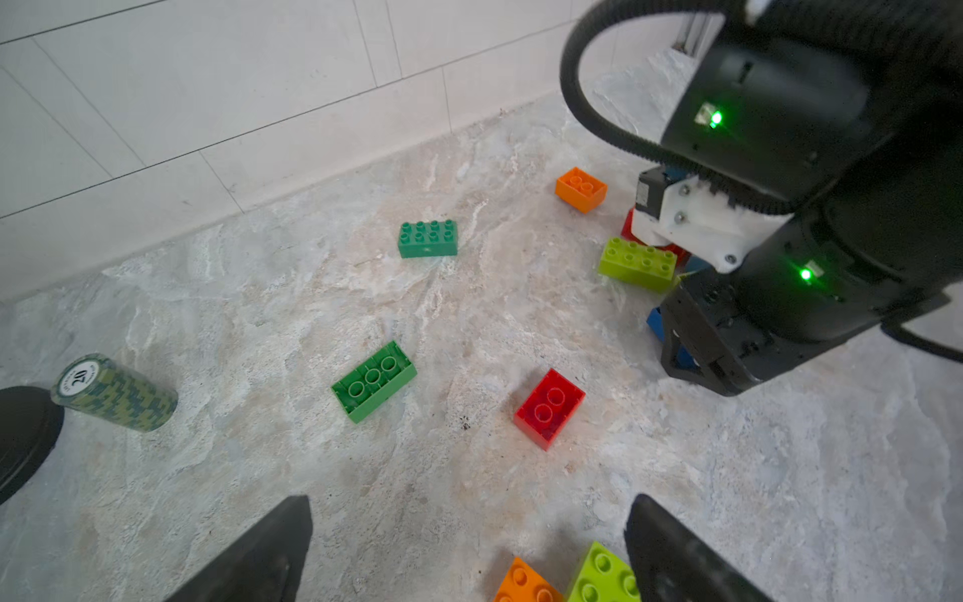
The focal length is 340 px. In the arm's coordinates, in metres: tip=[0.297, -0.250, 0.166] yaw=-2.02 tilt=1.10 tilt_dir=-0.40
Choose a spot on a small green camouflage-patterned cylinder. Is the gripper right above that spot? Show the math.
Small green camouflage-patterned cylinder: pixel (114, 392)
Going straight down, the gripper lands at: (493, 545)
Error right in the picture ≈ -0.282 m
Error up in the picture ≈ 0.092 m
Picture right, in the arm's axes = (cos(yaw), sin(yaw)) = (cos(-2.02), sin(-2.02)) = (-0.434, -0.901)
Picture up, in the arm's axes = (-sin(yaw), cos(yaw)) = (0.901, -0.434)
Move = error right × picture right + error up × picture up = -0.282 × (-0.434, -0.901) + 0.092 × (0.901, -0.434) = (0.205, 0.214) m
New position = tip + move = (0.297, -0.250) + (0.205, 0.214) = (0.502, -0.036) m
Length of the move = √(0.205² + 0.214²) = 0.296 m
Lined up (within 0.02 m)? 0.296 ≥ 0.02, so no
